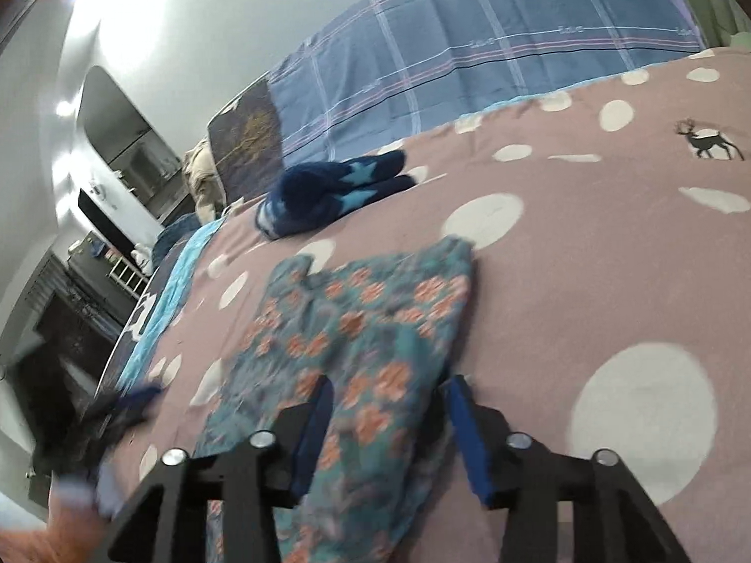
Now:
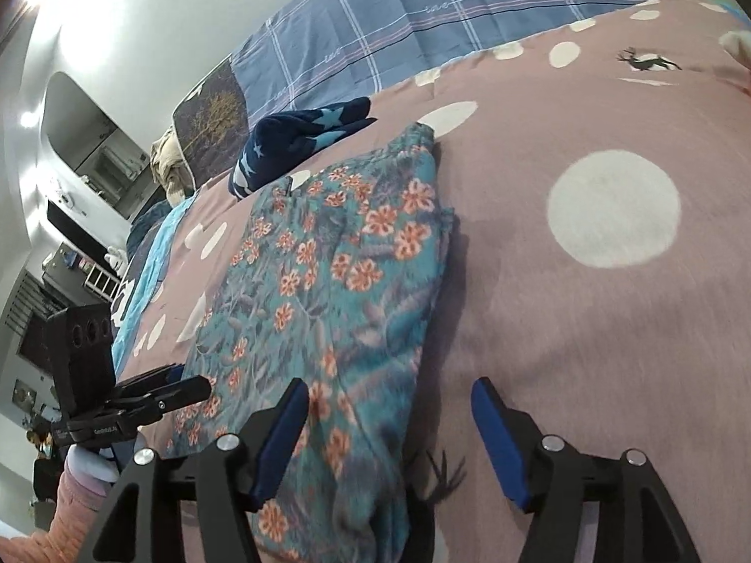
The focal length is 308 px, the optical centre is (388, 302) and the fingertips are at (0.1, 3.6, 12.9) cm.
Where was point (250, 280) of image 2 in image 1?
[258, 379]
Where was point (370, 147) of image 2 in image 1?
[398, 244]
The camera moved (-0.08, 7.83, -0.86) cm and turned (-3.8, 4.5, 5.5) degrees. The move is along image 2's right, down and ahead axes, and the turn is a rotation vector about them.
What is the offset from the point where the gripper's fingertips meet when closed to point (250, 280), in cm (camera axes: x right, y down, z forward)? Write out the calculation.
In image 1: (258, 379)
Lens distortion: too large to triangulate
Depth: about 22.8 cm
Right of the camera: about -11.0 cm
Down from the camera: about -1.8 cm
From the fingertips = (right, down, depth) - fingertips = (-11.0, -1.8, 22.8) - (0.1, 3.6, 12.9) = (-11.1, -5.4, 9.9) cm
Between the fingers? no
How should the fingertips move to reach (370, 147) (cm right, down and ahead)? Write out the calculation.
In image 1: (398, 244)
Lens distortion: too large to triangulate
Depth: about 27.3 cm
Right of the camera: about -1.8 cm
Down from the camera: about -15.1 cm
From the fingertips = (right, down, depth) - fingertips = (-1.8, -15.1, 27.3) - (0.1, 3.6, 12.9) = (-1.9, -18.7, 14.4) cm
Between the fingers? no
